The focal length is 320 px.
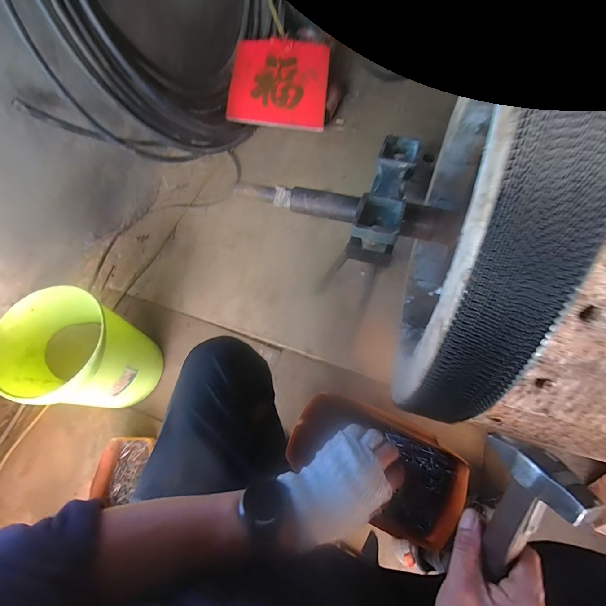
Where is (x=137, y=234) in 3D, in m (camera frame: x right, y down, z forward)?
(-0.550, -0.225, 1.097)

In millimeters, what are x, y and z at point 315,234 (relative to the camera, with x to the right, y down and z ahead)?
(42, -218, 1050)

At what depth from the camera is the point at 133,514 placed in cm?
30.2

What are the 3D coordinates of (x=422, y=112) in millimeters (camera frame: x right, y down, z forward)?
(447, -712, 1226)

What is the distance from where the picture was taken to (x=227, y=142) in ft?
3.915

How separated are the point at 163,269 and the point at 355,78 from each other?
3.430ft

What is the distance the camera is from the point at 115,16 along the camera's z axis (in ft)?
2.969

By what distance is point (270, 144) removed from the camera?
1.210m

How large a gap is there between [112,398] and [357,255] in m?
0.651

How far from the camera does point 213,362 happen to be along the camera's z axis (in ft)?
1.709

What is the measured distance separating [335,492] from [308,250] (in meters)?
0.794

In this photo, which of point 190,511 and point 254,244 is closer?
point 190,511

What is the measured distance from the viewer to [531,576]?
25.6 centimetres

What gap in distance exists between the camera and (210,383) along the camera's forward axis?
498 millimetres

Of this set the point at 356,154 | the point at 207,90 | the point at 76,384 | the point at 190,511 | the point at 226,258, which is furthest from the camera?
the point at 207,90

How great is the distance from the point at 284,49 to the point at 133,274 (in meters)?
0.968

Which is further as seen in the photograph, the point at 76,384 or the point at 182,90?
the point at 182,90

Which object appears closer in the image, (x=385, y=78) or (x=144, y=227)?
(x=144, y=227)

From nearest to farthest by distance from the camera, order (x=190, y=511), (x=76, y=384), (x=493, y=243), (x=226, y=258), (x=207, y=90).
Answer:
(x=493, y=243)
(x=190, y=511)
(x=76, y=384)
(x=226, y=258)
(x=207, y=90)

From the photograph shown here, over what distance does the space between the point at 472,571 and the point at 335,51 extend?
1.734 m

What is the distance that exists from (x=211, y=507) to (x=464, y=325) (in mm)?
306

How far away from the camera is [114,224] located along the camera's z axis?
1095 millimetres

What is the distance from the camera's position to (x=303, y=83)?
1.174 meters
